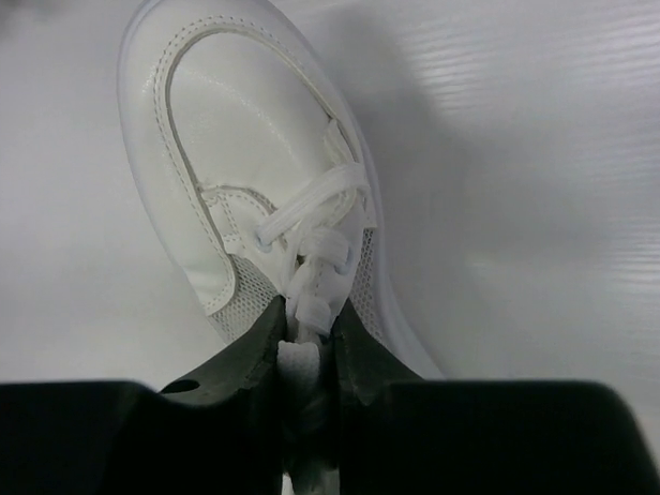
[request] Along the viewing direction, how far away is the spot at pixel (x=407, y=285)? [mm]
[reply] Roughly 211 mm from the viewpoint.
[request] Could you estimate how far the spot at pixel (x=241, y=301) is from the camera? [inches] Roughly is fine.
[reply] Looks like 6 in.
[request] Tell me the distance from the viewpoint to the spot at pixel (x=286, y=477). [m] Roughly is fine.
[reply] Maybe 0.10 m.
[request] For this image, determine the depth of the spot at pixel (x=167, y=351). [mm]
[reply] That's 308 mm.
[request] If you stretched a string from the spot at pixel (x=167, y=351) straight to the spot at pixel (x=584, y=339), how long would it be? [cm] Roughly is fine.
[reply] It comes to 26 cm.
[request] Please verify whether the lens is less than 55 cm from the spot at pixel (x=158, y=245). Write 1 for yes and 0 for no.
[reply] 1
